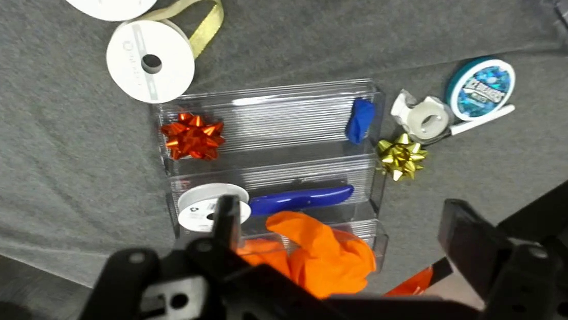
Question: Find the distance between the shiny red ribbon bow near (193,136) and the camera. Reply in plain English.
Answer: The distance from the camera to the shiny red ribbon bow near (193,136) is 41.1 cm.

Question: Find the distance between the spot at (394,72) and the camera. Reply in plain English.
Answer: The distance from the camera to the spot at (394,72) is 44.1 cm.

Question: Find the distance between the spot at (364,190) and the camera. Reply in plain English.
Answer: The distance from the camera to the spot at (364,190) is 49.5 cm.

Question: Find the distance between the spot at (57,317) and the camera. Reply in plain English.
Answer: The distance from the camera to the spot at (57,317) is 168.0 cm.

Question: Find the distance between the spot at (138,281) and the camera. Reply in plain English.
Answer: The distance from the camera to the spot at (138,281) is 9.4 cm.

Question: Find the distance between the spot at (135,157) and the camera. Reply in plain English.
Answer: The distance from the camera to the spot at (135,157) is 44.6 cm.

